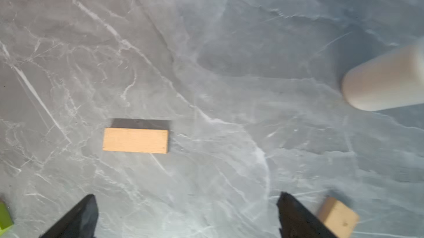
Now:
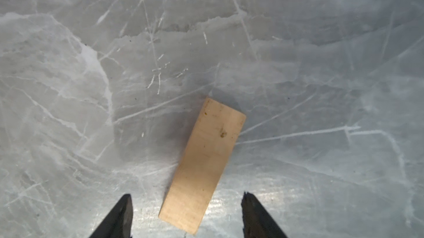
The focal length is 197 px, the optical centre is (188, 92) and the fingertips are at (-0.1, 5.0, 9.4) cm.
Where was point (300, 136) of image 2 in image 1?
[386, 236]
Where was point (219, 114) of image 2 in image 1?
[343, 211]
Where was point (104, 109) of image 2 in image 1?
[263, 188]
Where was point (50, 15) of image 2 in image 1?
[241, 126]
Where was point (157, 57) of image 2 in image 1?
[300, 165]
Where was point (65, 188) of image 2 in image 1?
[229, 234]
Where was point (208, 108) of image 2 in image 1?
[337, 205]
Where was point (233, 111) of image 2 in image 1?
[351, 211]
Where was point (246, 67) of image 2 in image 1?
[353, 184]
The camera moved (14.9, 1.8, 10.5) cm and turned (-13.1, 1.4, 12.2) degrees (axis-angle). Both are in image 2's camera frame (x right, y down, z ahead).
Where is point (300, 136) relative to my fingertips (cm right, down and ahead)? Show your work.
Match in image 1: (386, 236)
Lens distortion: small
Without the rotation = (386, 236) rotated by (13.1, -1.4, -12.2) degrees = (376, 137)
Shift in x = 376 - 300 = 76 px
Pixels from centre = 376 - 188 = 188 px
Depth = (focal length · move right - pixels from centre · move ahead) / shift = (197 · 14.9 - 188 · 10.5) / 76 = (2935.3 - 1974) / 76 = 961.3 / 76 = 12.6 cm
Right of the camera ≈ 7.2 cm
Down from the camera ≈ 2.7 cm
Offset = (right, down, depth) - fingertips = (7.2, 2.7, 12.6) - (-0.1, 5.0, 9.4) = (7.3, -2.3, 3.2) cm
Between the fingers? no
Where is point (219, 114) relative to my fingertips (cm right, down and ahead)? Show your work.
Match in image 1: (343, 211)
Lens distortion: small
Without the rotation = (343, 211) rotated by (13.1, -1.4, -12.2) degrees = (338, 125)
Shift in x = 338 - 219 = 119 px
Pixels from centre = 338 - 188 = 150 px
Depth = (focal length · move right - pixels from centre · move ahead) / shift = (197 · 14.9 - 150 · 10.5) / 119 = (2935.3 - 1575) / 119 = 1360.3 / 119 = 11.4 cm
Right of the camera = (x - centre x) · depth / focal length = (219 - 188) · 11.4 / 197 = 1.8 cm
Down from the camera = (y - centre y) · depth / focal length = (114 - 92) · 11.4 / 197 = 1.3 cm
Offset = (right, down, depth) - fingertips = (1.8, 1.3, 11.4) - (-0.1, 5.0, 9.4) = (1.9, -3.7, 2.0) cm
Between the fingers? no
